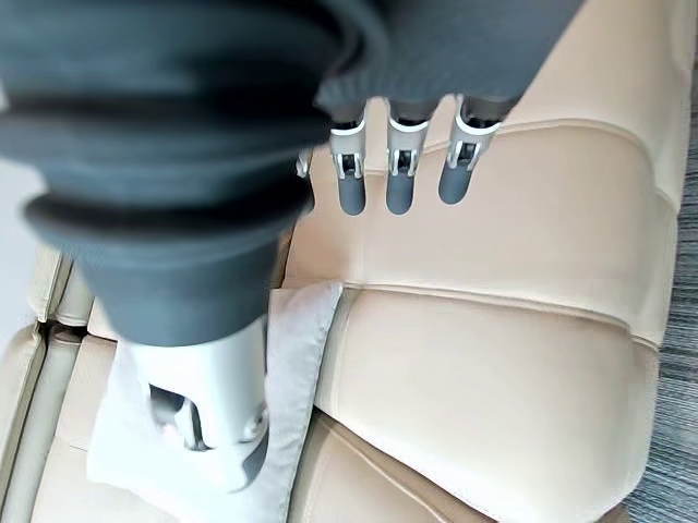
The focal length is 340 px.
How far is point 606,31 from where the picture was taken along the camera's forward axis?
0.346 m

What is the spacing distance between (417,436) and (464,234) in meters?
0.227

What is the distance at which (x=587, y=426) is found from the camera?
0.990 feet

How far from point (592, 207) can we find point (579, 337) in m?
0.124

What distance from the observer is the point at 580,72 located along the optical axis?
0.348m

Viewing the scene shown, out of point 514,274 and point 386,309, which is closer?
point 514,274

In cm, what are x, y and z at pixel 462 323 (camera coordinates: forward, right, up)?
(36.5, 13.7, -4.6)

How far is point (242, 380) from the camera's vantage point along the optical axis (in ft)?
0.244

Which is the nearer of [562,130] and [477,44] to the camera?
[477,44]

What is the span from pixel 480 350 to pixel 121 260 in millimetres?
354

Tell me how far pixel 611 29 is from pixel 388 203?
0.356m

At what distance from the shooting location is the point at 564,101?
35.0 cm

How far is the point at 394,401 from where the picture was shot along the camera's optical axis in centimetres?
40.5

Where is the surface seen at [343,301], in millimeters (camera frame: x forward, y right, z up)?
(516, 15, -33)

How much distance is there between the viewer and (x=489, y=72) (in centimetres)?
8.1

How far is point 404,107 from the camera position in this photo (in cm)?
12.9

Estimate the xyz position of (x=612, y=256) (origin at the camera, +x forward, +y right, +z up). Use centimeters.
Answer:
(32.4, 26.1, 2.1)

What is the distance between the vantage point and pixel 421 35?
66 millimetres

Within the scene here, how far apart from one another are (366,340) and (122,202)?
0.430m

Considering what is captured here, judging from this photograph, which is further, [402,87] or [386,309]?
[386,309]

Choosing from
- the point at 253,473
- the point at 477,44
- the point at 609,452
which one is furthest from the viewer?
the point at 609,452

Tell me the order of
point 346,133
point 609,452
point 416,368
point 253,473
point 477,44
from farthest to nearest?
point 416,368, point 609,452, point 346,133, point 253,473, point 477,44

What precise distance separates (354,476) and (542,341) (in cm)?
27.2
